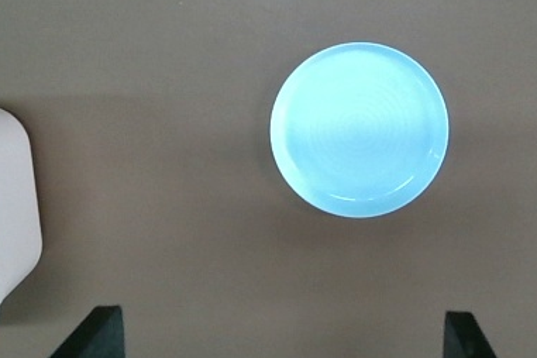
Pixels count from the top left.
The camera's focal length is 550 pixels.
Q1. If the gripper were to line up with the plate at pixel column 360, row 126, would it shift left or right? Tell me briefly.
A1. Right, that's it.

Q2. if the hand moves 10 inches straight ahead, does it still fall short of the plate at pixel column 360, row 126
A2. Yes

